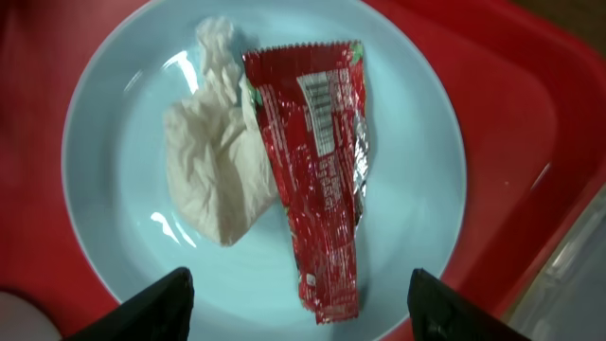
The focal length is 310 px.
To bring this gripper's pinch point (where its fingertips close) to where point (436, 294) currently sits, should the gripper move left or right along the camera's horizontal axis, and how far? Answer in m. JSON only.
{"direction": "right", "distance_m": 0.034}

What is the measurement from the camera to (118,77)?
0.139 metres

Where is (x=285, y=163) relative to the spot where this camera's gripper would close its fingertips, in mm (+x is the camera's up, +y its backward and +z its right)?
(37, -30, -6)

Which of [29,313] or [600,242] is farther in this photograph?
[29,313]

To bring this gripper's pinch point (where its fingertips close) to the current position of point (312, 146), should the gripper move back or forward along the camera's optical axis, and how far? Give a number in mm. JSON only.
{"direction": "forward", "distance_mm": 31}

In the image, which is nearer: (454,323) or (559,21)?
(454,323)

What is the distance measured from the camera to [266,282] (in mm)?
168

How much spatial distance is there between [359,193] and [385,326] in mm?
67

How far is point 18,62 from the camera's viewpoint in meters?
0.157

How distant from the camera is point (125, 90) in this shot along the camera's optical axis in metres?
0.144

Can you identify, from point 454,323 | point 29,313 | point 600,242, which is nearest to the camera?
point 454,323

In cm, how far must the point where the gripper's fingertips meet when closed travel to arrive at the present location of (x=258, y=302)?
8.9

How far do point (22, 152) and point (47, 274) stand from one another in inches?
2.90

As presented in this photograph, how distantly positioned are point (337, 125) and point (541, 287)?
134 mm

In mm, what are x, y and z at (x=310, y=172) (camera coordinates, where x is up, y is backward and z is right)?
(-1, -128, 4)

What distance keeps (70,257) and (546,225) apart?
0.255 meters

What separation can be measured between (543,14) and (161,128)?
0.608ft

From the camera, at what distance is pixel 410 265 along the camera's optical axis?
14.7 centimetres

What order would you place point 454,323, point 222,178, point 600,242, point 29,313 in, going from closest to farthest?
point 454,323 → point 222,178 → point 600,242 → point 29,313

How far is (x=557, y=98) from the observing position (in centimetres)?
13.8

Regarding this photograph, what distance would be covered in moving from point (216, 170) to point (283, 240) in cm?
6.0

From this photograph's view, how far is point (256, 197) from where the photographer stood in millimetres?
131

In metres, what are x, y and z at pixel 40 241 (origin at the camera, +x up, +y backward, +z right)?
(-0.042, -0.179, -0.153)

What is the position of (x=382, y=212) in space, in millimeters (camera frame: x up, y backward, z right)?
(-21, -151, 40)

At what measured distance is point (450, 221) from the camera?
137mm

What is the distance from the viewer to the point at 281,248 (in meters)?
0.163
